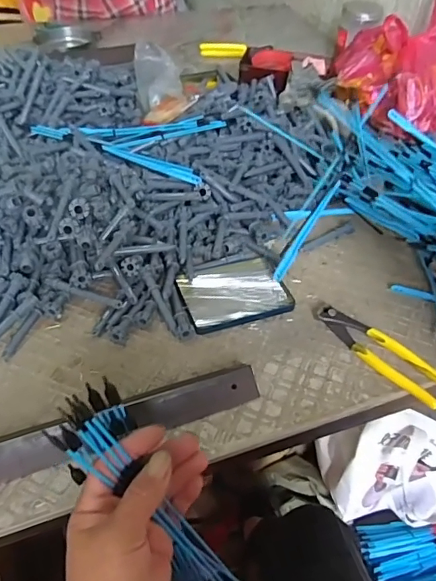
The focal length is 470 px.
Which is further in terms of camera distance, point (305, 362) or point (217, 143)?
point (217, 143)

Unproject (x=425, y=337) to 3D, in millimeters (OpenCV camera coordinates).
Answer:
(244, 56, 550)

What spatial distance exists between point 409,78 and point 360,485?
2.371 feet

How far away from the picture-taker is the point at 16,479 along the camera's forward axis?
0.415 metres

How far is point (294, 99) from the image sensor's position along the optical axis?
838 mm

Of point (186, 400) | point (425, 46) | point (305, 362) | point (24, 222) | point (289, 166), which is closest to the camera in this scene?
point (186, 400)

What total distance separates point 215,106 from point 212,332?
411 millimetres

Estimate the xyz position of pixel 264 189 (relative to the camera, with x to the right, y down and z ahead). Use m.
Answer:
(0.070, -0.146, 0.713)

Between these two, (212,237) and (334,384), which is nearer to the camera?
(334,384)

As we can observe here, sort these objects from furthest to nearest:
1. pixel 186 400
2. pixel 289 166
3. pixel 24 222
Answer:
pixel 289 166
pixel 24 222
pixel 186 400

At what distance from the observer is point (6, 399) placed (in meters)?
0.479

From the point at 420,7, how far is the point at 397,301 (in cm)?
68.1

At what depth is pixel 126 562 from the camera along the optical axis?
0.257 metres

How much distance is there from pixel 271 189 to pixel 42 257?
1.106 ft

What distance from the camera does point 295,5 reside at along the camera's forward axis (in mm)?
1336

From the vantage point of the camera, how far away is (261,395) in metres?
0.486

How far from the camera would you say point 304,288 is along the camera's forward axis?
608mm

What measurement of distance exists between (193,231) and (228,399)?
26.3 centimetres

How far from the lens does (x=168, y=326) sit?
54.7cm

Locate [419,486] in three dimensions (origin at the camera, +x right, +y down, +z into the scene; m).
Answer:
(0.385, 0.375, 0.868)

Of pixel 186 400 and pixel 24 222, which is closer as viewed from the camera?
pixel 186 400

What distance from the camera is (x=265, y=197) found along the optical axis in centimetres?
70.6

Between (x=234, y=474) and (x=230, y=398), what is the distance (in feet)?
2.098
